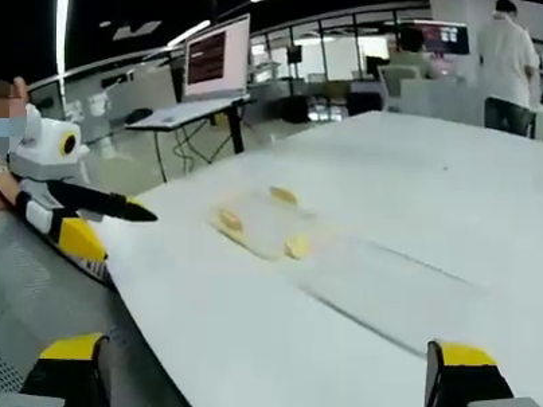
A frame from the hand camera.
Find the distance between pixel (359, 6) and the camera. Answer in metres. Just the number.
4.44
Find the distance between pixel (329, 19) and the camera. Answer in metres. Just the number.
4.77
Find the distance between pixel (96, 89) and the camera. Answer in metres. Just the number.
4.42
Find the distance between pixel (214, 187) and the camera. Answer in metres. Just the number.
0.57
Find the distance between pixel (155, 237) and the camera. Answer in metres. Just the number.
0.42
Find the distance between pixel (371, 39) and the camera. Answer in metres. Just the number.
4.65
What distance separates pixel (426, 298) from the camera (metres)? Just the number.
0.24
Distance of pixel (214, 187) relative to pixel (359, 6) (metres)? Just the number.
5.78
